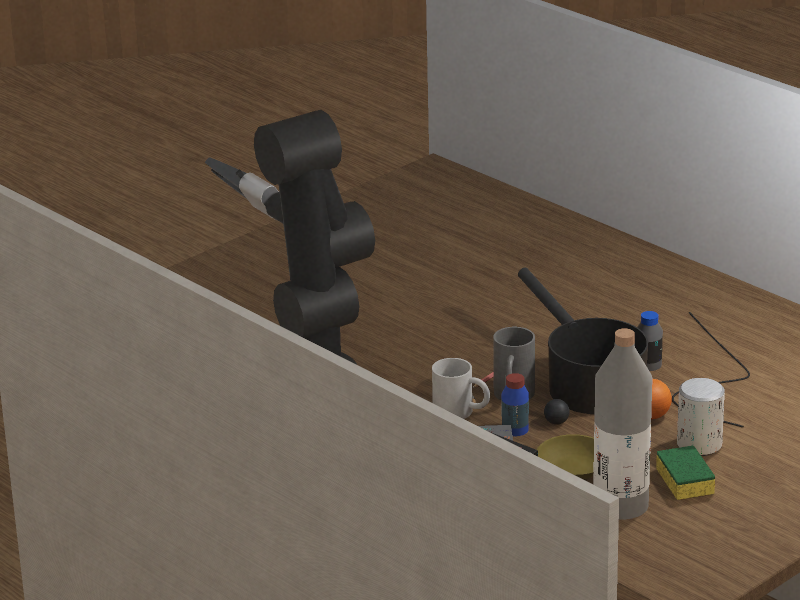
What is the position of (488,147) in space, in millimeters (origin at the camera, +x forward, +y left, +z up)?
(4927, -179, 308)

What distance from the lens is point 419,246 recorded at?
4.688 m

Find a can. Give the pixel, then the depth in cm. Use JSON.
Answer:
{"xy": [701, 415], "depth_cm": 395.9}

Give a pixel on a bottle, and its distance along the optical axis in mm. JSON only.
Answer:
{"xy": [653, 339], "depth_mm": 4218}

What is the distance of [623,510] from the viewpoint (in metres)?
3.833

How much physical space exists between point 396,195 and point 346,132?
1893mm

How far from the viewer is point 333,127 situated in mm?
4035

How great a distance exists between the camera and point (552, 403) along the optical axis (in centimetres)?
407.9

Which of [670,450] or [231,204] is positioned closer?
[670,450]

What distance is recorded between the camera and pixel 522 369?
4135 millimetres

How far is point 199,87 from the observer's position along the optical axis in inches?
277.94

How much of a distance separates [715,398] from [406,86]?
10.543 feet

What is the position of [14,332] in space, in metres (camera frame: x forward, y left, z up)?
(4.344, 0.686, -0.058)

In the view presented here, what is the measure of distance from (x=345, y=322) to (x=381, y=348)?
197mm

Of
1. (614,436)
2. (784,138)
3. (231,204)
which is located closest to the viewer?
(614,436)

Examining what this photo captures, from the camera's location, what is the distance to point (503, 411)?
405.9 cm

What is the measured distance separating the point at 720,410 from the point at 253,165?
9.258 feet

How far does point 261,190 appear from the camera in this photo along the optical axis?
422.1cm

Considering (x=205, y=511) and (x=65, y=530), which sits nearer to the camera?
(x=205, y=511)
